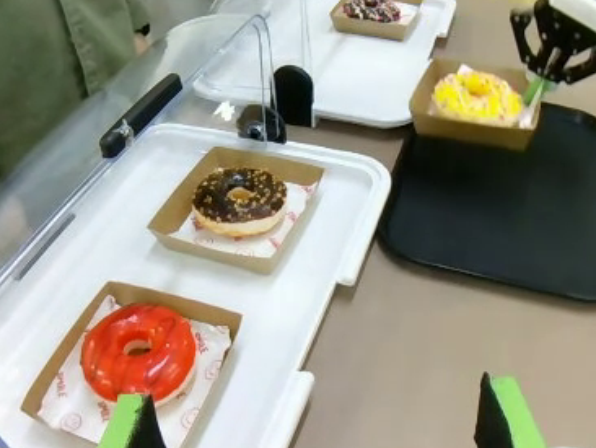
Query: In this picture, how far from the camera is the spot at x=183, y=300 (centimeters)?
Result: 47.9 cm
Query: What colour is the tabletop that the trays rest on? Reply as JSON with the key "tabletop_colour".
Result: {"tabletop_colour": "greyish brown"}
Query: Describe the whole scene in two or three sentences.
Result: Several frosted donuts sit in shallow brown cardboard boxes, some of them on white trays with clear covers. At the upper right, a black gripper with a green tip is at the edge of a box holding a yellow-topped donut, beside a black tray. Green-tipped gripper fingers show at the bottom edge, and someone in dark green clothing is partly visible at the upper left.
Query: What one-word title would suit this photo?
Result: Donuts
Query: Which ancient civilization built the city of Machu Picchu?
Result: The Inca civilization built Machu Picchu.
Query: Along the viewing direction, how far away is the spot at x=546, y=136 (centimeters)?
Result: 69.8 cm
